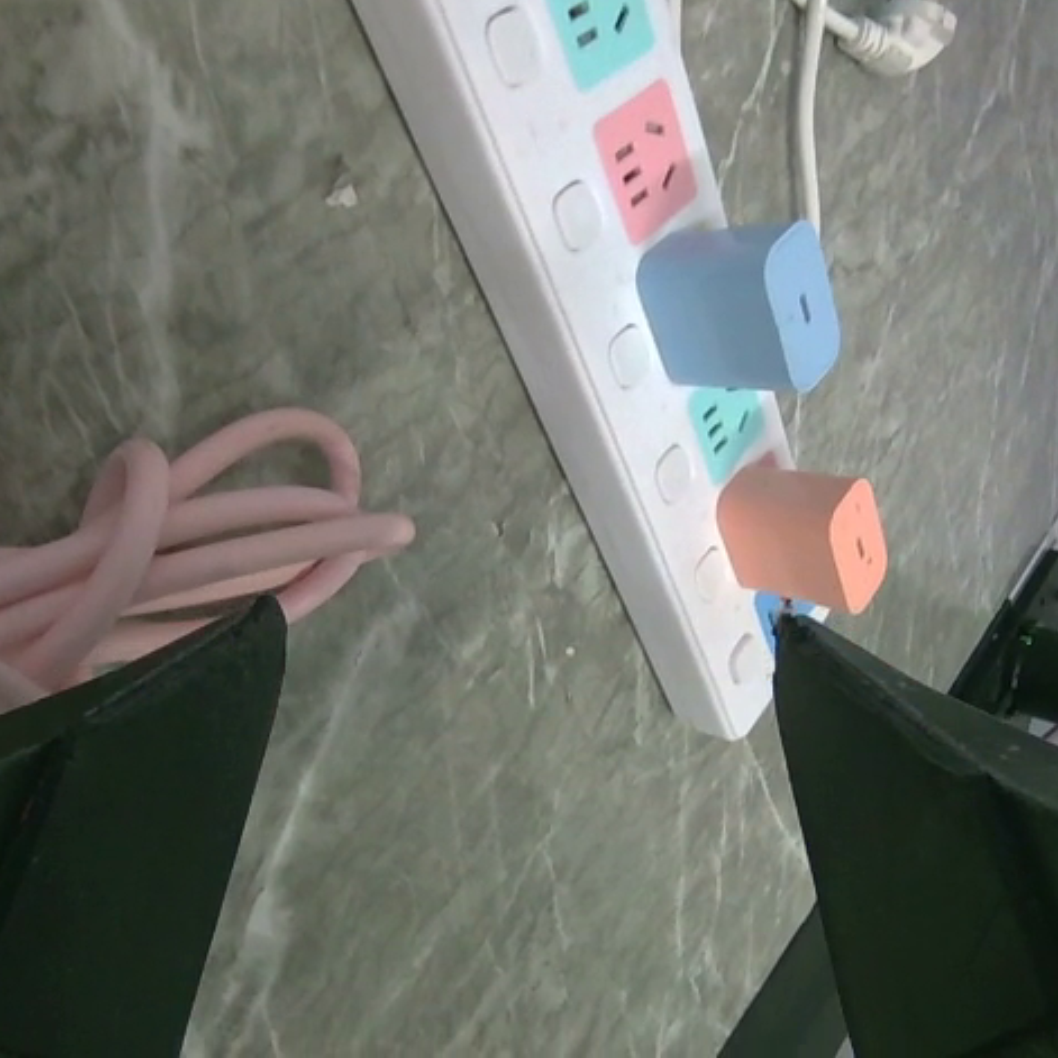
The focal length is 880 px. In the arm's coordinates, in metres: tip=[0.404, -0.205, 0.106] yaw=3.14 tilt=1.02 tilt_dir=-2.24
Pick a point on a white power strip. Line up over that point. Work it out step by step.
White power strip: pixel (542, 90)
Spot straight below the gripper: (297, 561)
Offset right in the image ≈ 0.056 m
Offset up in the image ≈ 0.111 m
Image right, in the arm's axes = (cos(yaw), sin(yaw)) = (cos(3.14), sin(3.14)) = (-1.000, 0.002)
Image up, in the arm's axes = (-sin(yaw), cos(yaw)) = (-0.002, -1.000)
Move = offset right * image right + offset up * image up = 0.056 * (-1.000, 0.002) + 0.111 * (-0.002, -1.000) = (-0.056, -0.111) m
New position = tip + move = (0.404, -0.205) + (-0.056, -0.111) = (0.348, -0.316) m
Distance to move = sqrt((-0.056)^2 + (-0.111)^2) = 0.124 m
Lined up to begin with (within 0.02 m)? 0.124 >= 0.02, so no
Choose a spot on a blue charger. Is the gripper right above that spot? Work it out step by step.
Blue charger: pixel (740, 311)
Spot straight below the gripper: (297, 561)
Offset right in the image ≈ 0.098 m
Offset up in the image ≈ 0.061 m
Image right, in the arm's axes = (cos(yaw), sin(yaw)) = (cos(3.14), sin(3.14)) = (-1.000, 0.002)
Image up, in the arm's axes = (-sin(yaw), cos(yaw)) = (-0.002, -1.000)
Move = offset right * image right + offset up * image up = 0.098 * (-1.000, 0.002) + 0.061 * (-0.002, -1.000) = (-0.098, -0.061) m
New position = tip + move = (0.404, -0.205) + (-0.098, -0.061) = (0.306, -0.266) m
Distance to move = sqrt((-0.098)^2 + (-0.061)^2) = 0.115 m
Lined up (within 0.02 m)? 0.115 >= 0.02, so no
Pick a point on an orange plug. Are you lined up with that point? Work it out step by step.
Orange plug: pixel (800, 531)
Spot straight below the gripper: (297, 561)
Offset right in the image ≈ 0.140 m
Offset up in the image ≈ -0.002 m
Image right, in the arm's axes = (cos(yaw), sin(yaw)) = (cos(3.14), sin(3.14)) = (-1.000, 0.002)
Image up, in the arm's axes = (-sin(yaw), cos(yaw)) = (-0.002, -1.000)
Move = offset right * image right + offset up * image up = 0.140 * (-1.000, 0.002) + (-0.002) * (-0.002, -1.000) = (-0.140, 0.002) m
New position = tip + move = (0.404, -0.205) + (-0.140, 0.002) = (0.264, -0.203) m
Distance to move = sqrt((-0.140)^2 + 0.002^2) = 0.140 m
Lined up (within 0.02 m)? 0.140 >= 0.02, so no
